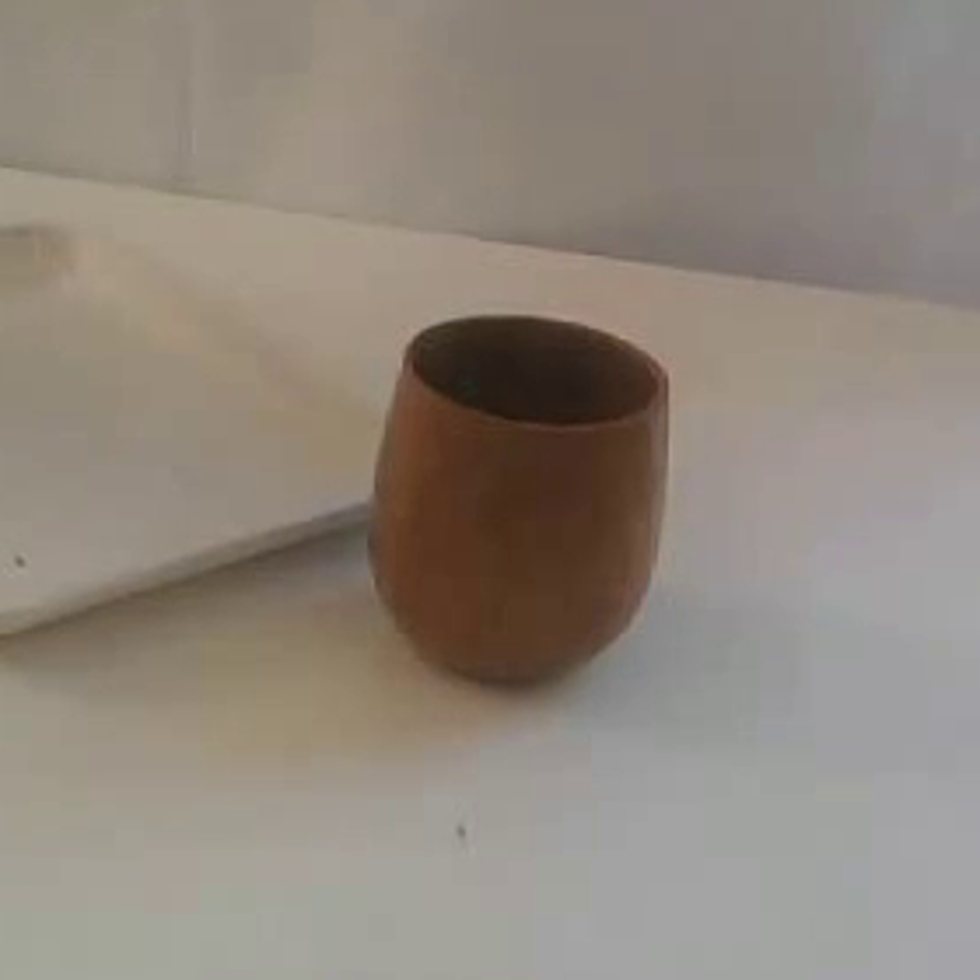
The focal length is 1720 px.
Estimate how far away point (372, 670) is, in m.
0.447
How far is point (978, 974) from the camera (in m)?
0.372
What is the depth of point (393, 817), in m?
0.397
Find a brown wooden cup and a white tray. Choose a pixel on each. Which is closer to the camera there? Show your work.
Brown wooden cup: pixel (519, 467), depth ≈ 39.7 cm
White tray: pixel (15, 425), depth ≈ 53.9 cm
Depths: 39.7 < 53.9
Answer: brown wooden cup
